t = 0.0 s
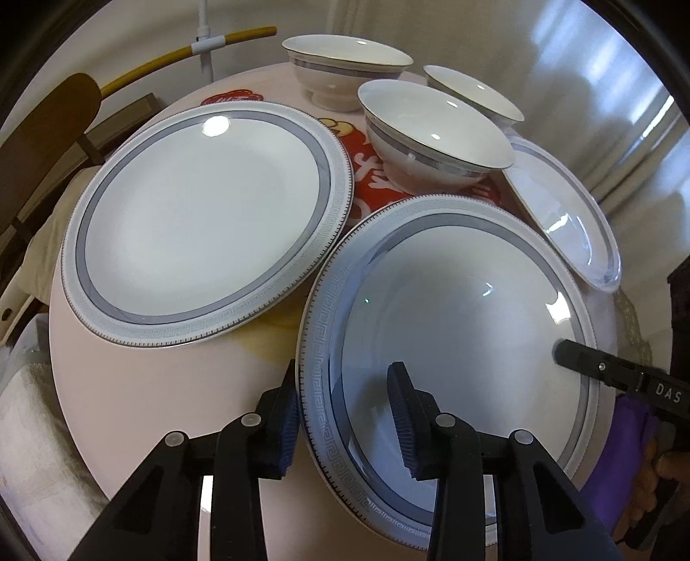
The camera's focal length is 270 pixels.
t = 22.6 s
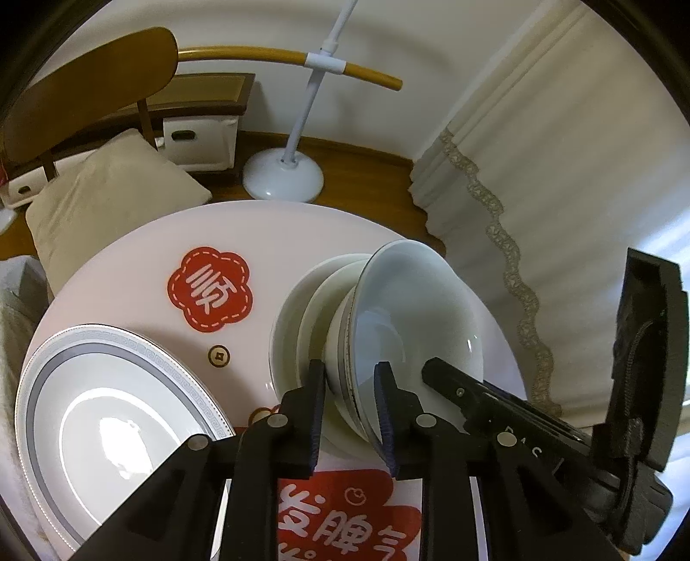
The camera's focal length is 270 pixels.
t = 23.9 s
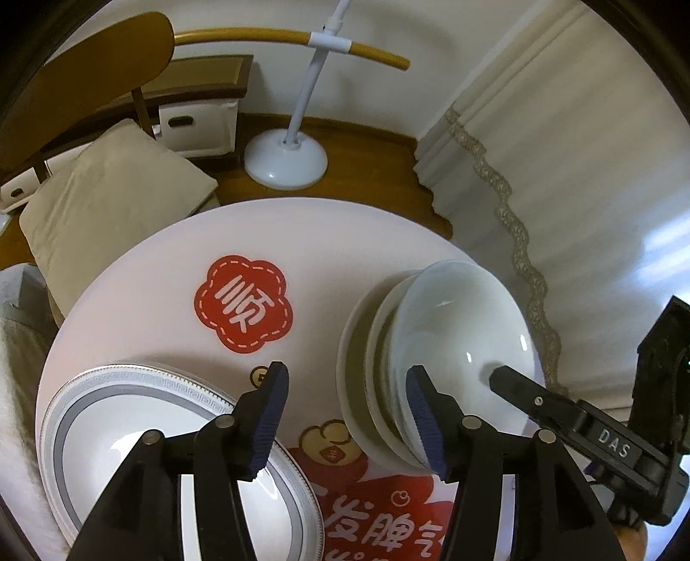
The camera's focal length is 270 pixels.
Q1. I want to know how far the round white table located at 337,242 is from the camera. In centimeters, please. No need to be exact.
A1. 24 cm

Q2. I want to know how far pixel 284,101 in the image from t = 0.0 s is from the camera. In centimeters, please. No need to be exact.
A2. 26 cm

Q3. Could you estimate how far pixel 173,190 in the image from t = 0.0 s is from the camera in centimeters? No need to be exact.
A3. 17 cm

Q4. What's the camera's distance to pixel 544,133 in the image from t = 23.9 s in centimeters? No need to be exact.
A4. 63 cm

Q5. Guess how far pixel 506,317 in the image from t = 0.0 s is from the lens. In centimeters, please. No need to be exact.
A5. 15 cm

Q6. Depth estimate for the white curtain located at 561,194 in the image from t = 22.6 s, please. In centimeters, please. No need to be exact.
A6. 64 cm

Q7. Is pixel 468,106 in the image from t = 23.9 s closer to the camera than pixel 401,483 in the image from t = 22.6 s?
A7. no

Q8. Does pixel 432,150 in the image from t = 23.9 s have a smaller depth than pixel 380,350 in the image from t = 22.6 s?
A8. no

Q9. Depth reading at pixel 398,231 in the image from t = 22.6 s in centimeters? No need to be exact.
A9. 131 cm

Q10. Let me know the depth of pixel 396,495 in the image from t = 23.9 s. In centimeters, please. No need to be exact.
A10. 19 cm

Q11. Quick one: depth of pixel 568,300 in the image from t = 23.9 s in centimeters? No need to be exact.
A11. 67 cm

